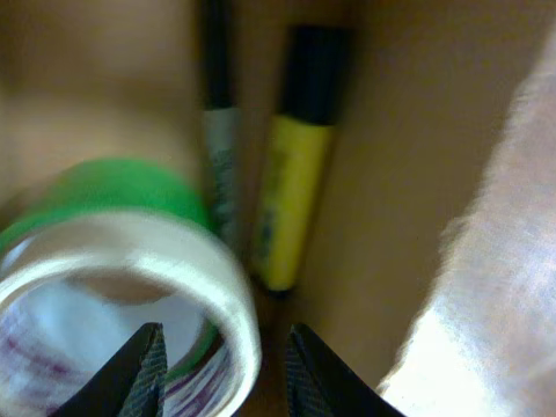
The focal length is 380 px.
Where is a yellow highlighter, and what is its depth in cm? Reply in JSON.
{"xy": [317, 53], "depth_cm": 12.9}
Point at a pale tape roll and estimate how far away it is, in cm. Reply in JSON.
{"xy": [114, 247], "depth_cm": 10.4}
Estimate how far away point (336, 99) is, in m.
0.139
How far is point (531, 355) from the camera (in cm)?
23.7
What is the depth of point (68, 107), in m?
0.154
